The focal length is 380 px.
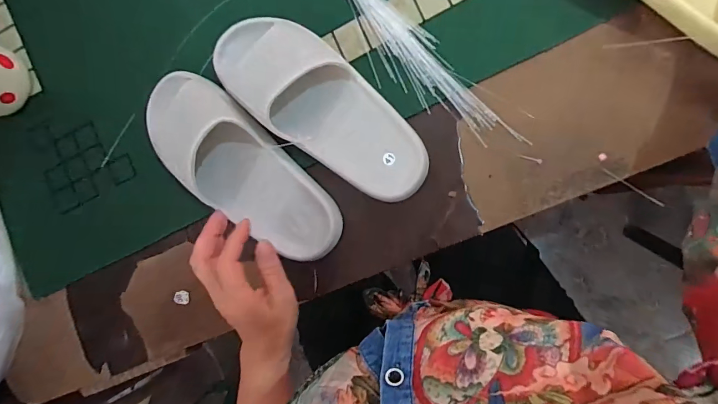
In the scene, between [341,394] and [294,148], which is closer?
[341,394]

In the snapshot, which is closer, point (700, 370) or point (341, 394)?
point (700, 370)

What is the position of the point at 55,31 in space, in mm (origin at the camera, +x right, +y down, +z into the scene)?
(-396, -223, 529)

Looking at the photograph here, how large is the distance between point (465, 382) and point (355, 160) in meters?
0.238

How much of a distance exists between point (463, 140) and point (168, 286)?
385 mm

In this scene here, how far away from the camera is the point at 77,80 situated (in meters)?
0.523

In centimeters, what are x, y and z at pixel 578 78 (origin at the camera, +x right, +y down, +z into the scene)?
(21.0, -11.7, 35.8)

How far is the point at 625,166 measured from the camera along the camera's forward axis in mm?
356

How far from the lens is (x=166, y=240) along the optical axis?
464 mm

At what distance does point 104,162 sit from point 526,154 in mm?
487

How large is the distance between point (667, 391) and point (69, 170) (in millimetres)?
604

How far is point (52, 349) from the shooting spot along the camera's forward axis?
547 mm

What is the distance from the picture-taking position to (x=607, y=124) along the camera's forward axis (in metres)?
0.358

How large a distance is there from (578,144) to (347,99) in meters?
0.233

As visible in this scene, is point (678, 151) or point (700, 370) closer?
point (700, 370)

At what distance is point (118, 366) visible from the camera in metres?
0.482

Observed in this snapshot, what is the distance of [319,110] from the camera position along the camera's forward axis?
39.9cm

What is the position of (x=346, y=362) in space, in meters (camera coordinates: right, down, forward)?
(-0.009, 0.125, 0.295)

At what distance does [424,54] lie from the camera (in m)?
0.395

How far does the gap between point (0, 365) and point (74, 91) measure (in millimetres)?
359

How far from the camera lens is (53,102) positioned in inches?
19.99

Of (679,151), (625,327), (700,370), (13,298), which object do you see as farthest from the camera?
(625,327)

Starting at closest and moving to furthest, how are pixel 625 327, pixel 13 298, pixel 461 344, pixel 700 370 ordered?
1. pixel 700 370
2. pixel 461 344
3. pixel 13 298
4. pixel 625 327
